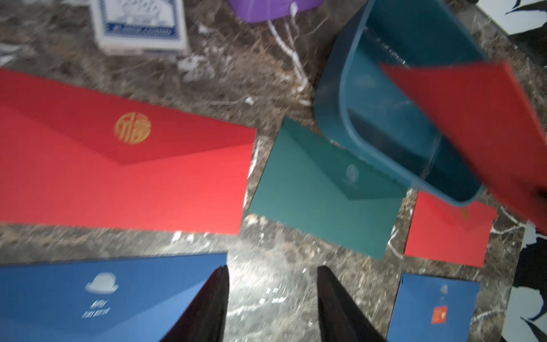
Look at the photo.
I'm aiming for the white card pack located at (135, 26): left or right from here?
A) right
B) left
B) left
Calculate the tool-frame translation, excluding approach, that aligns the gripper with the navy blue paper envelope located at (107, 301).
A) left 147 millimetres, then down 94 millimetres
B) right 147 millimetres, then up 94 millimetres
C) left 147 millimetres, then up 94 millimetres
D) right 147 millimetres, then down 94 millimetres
A) left 147 millimetres, then down 94 millimetres
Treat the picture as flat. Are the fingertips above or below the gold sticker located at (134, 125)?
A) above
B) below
B) below
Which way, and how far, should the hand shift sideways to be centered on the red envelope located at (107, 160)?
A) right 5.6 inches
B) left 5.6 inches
B) left 5.6 inches
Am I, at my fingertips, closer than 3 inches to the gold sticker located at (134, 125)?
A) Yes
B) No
B) No
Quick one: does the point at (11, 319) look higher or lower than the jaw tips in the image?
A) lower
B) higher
A) lower
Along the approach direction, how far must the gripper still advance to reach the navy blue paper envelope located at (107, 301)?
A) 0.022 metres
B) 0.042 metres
B) 0.042 metres
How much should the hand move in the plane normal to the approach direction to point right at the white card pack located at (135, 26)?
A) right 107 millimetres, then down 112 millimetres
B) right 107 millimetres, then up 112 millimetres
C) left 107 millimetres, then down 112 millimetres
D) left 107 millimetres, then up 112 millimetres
D) left 107 millimetres, then up 112 millimetres
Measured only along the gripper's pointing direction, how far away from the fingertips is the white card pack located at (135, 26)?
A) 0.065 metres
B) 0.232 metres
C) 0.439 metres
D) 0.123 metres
D) 0.123 metres
